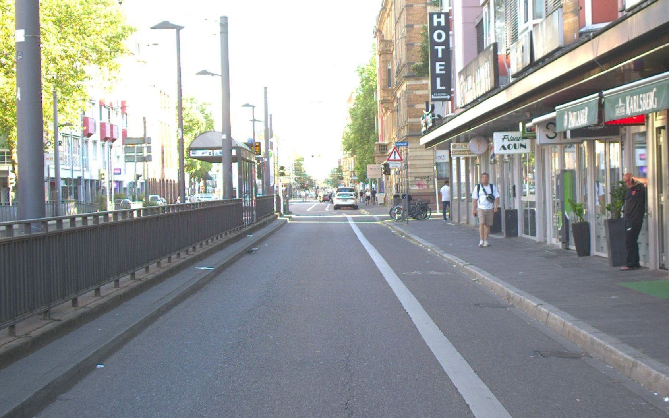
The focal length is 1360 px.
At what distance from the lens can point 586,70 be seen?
22.5m

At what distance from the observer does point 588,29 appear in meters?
21.9

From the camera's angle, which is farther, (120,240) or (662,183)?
(662,183)

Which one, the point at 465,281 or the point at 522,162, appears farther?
the point at 522,162

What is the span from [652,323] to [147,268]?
764 centimetres

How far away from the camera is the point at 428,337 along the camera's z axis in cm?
1376

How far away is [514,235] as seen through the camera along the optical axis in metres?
34.0

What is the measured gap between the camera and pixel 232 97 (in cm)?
3992

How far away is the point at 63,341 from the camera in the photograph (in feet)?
39.0

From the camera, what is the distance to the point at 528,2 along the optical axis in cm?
3385

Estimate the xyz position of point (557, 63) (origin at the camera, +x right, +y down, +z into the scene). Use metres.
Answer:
(3.98, -2.57, 24.25)

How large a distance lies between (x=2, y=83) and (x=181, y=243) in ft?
164

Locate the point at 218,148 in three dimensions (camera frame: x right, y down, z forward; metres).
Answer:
(-3.62, -1.88, 42.35)

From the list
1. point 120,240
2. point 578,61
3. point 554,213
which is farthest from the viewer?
point 554,213

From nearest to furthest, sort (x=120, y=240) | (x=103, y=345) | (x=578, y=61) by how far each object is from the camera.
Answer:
(x=103, y=345) < (x=120, y=240) < (x=578, y=61)

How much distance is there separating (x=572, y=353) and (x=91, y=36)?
64.9 m

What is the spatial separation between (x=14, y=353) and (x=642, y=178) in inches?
537

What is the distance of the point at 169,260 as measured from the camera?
21.4 m

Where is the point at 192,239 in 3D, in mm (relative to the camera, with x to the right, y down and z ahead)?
(-2542, 546, 24389)

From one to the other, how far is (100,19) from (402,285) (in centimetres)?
5692

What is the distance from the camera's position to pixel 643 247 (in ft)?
71.1

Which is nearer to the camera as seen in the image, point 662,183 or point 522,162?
point 662,183

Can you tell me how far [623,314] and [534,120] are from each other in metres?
16.5
